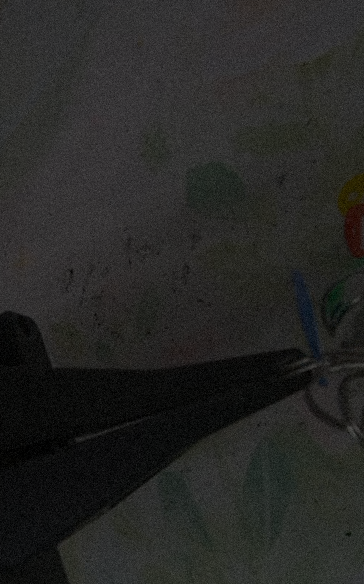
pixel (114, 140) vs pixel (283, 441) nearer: pixel (283, 441)
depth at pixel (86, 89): 0.393 m
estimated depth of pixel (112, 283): 0.332 m
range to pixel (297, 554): 0.224 m
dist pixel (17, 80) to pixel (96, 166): 0.153 m
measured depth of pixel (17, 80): 0.455 m
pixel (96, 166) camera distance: 0.366 m
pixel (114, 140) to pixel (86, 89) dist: 0.062 m
